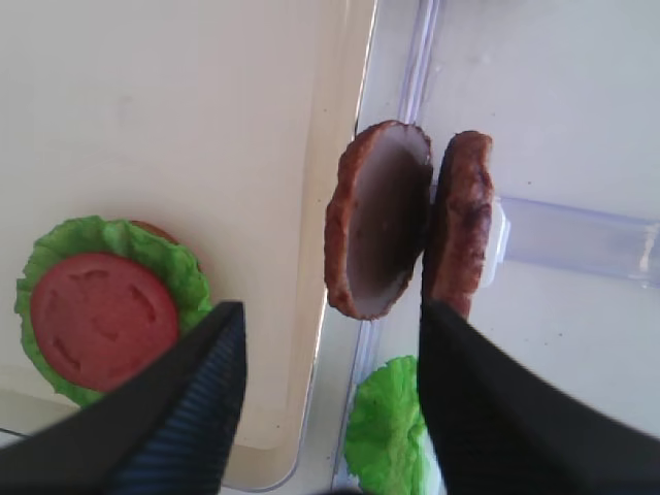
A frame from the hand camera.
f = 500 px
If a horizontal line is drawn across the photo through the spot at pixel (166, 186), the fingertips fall below it.
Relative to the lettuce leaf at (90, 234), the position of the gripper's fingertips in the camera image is lower.
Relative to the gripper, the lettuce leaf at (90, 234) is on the left.
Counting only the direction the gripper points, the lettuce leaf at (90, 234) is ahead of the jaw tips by 15.1 centimetres.
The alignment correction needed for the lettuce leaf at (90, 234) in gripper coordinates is 13.0 centimetres left and 3.4 centimetres down.
